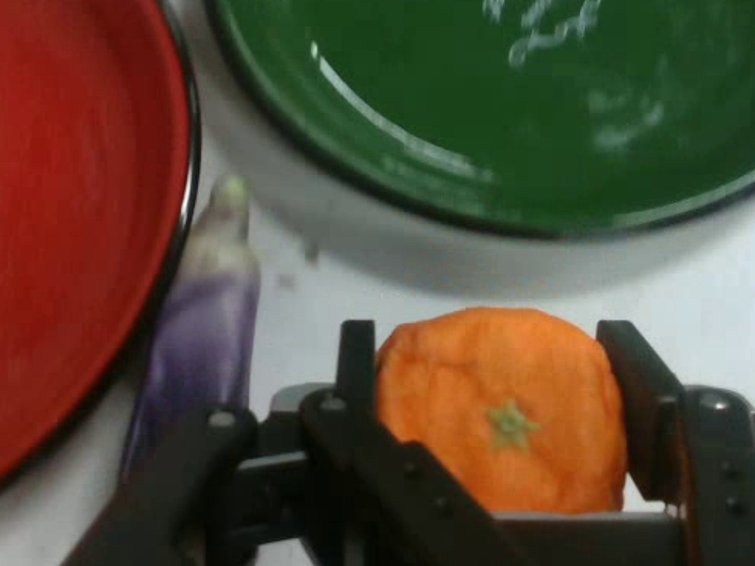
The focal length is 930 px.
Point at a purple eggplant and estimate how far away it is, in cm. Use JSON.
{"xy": [200, 353], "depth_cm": 25.4}
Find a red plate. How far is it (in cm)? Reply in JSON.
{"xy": [14, 115], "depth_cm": 31.3}
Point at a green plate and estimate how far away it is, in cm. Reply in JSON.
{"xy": [551, 33], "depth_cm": 31.1}
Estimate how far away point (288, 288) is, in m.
0.290
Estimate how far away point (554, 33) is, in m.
0.311
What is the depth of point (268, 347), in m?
0.284
